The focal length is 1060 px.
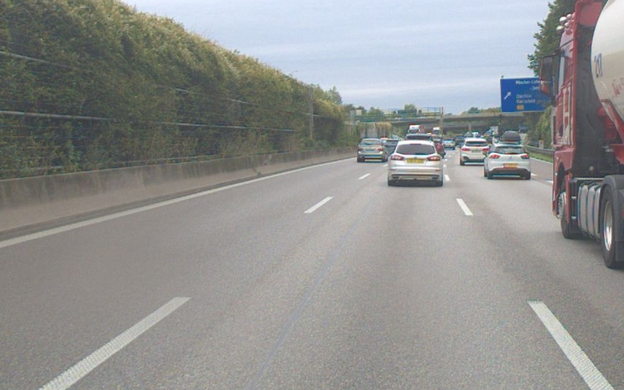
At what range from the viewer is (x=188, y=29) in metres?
35.0

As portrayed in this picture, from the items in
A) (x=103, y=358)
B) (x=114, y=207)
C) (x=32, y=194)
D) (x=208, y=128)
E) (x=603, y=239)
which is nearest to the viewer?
(x=103, y=358)

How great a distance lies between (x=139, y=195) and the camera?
2505cm

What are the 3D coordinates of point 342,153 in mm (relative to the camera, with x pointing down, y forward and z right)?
(-2875, 77258, 2259)

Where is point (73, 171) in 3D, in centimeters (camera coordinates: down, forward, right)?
(-45, 2158, -469)

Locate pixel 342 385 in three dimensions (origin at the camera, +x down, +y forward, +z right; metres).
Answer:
(1.14, 6.72, 0.20)

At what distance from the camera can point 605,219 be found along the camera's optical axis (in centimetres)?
1318

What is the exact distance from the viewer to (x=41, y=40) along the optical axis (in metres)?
20.4

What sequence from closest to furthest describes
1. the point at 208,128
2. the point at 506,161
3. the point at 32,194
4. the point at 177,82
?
the point at 32,194 → the point at 177,82 → the point at 208,128 → the point at 506,161

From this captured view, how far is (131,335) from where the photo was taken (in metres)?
8.34

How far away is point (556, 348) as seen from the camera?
25.4 ft

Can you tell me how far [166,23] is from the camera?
31.0 metres

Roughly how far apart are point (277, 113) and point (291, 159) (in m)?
2.87

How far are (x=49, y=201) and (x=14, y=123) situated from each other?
1.56m

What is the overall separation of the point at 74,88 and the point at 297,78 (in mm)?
39153

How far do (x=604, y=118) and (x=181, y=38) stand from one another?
60.9 ft

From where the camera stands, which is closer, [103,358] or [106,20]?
[103,358]

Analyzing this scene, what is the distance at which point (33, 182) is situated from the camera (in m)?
18.8

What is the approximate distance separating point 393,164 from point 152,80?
8528mm

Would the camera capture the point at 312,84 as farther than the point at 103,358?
Yes

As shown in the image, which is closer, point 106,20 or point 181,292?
point 181,292

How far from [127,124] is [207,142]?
10450mm

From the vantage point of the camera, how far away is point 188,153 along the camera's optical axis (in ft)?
99.2
